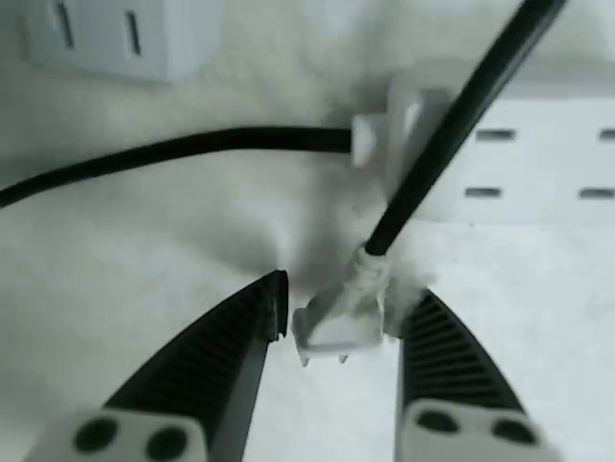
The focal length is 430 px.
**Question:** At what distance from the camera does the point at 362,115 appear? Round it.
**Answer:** 4 in

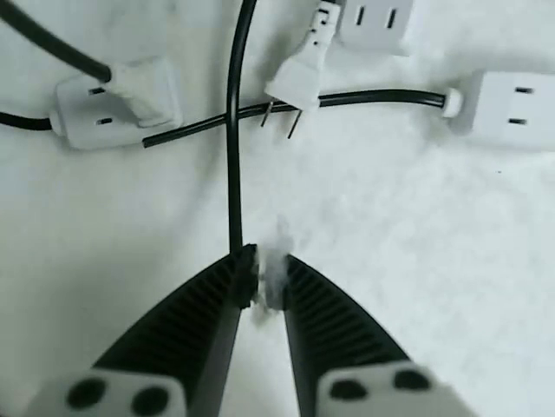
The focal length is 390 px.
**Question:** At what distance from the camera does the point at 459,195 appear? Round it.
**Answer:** 7 in

